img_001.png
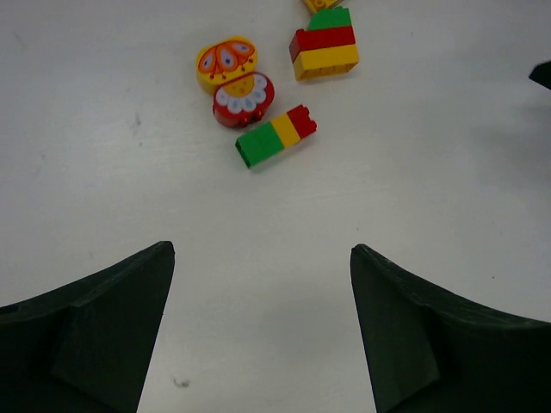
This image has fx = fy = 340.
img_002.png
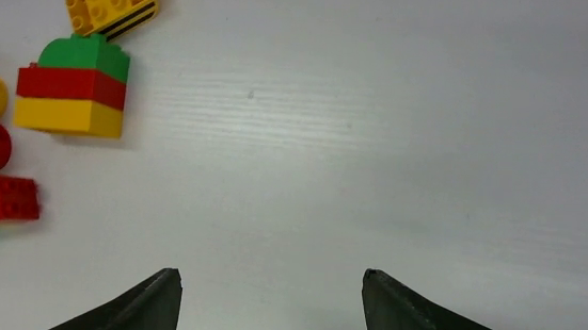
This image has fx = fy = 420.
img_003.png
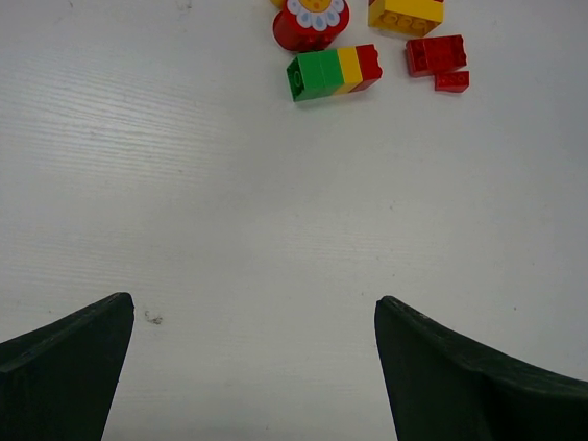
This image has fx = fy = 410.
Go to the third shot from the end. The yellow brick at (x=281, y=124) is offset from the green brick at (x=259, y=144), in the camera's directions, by 2 cm right, 2 cm up and 0 cm forward.
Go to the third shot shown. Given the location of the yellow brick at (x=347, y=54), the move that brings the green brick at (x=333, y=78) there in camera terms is 1 cm right, 2 cm up and 0 cm forward.
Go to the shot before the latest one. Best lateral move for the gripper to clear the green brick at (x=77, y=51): right.
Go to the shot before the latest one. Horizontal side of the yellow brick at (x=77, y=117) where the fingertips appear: right
